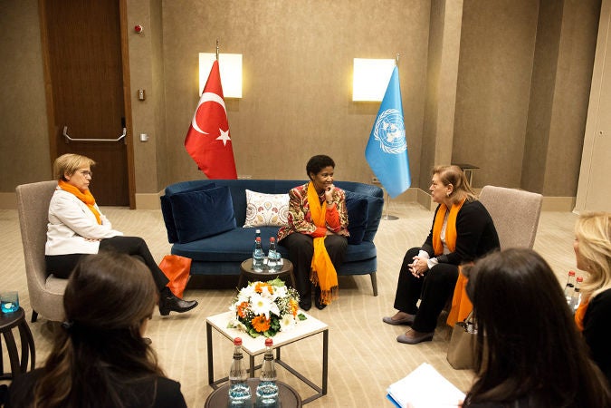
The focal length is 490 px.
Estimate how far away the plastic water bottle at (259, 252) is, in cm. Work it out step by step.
Opposite edges: (260, 236), (257, 272)
Physical size ≈ 26.2 cm
Size in the image = sqrt((260 - 257)^2 + (272 - 236)^2) = 36 px
Distance = focal length * physical size / size in the image = 490 * 26.2 / 36 = 356.6 cm
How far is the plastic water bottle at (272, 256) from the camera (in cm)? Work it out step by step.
Opposite edges: (272, 237), (272, 271)
Physical size ≈ 25.0 cm
Size in the image = 271 - 237 = 34 px
Distance = focal length * physical size / size in the image = 490 * 25.0 / 34 = 360.3 cm
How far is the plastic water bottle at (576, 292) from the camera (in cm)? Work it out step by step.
Opposite edges: (578, 276), (574, 312)
Physical size ≈ 20.2 cm
Size in the image = sqrt((578 - 574)^2 + (312 - 276)^2) = 36 px
Distance = focal length * physical size / size in the image = 490 * 20.2 / 36 = 274.9 cm
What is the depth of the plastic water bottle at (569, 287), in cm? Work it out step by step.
Opposite edges: (572, 270), (569, 305)
Physical size ≈ 20.7 cm
Size in the image = sqrt((572 - 569)^2 + (305 - 270)^2) = 35 px
Distance = focal length * physical size / size in the image = 490 * 20.7 / 35 = 289.8 cm
